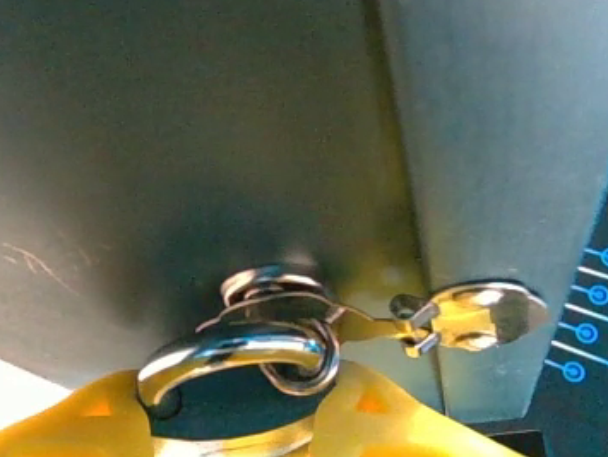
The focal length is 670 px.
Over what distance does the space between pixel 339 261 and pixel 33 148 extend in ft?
0.12

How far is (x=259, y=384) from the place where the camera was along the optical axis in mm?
86

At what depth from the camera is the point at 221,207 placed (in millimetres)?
71

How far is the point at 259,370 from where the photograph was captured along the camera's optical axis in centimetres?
8.3

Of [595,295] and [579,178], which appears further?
[595,295]

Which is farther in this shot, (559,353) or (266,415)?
(559,353)

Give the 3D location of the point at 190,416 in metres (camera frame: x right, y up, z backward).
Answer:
(-0.013, -0.022, -0.078)

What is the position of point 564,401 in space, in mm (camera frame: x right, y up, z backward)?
(231, -154, -645)

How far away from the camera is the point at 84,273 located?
3.38 inches

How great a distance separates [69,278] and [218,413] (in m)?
0.03

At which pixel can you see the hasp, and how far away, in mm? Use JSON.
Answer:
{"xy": [470, 314], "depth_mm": 92}

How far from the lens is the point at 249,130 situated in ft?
0.20

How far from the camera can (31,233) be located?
0.08m

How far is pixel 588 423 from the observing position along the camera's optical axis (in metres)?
0.63

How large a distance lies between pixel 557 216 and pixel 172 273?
1.79 inches

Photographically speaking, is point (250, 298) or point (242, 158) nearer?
point (242, 158)

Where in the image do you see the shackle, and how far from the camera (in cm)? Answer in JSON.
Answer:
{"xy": [249, 355], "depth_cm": 7.8}

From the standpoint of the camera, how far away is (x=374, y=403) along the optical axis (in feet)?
0.26

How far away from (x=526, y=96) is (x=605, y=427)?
2.121 ft
